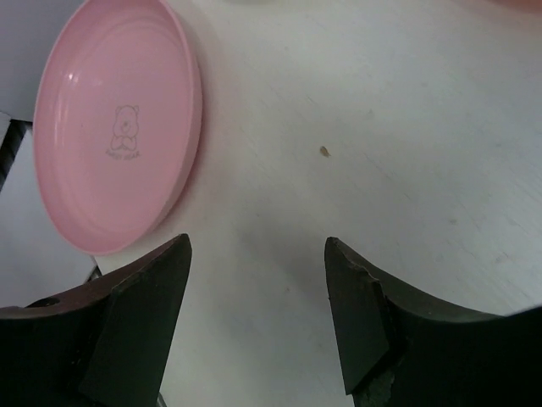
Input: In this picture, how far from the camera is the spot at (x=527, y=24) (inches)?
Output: 5 inches.
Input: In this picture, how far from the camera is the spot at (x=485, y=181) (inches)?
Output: 6 inches.
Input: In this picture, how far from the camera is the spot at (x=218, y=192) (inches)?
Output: 9 inches.
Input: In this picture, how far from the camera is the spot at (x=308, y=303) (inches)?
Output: 7 inches.
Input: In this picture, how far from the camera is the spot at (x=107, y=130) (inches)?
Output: 11 inches.
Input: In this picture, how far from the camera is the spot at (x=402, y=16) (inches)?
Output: 6 inches.
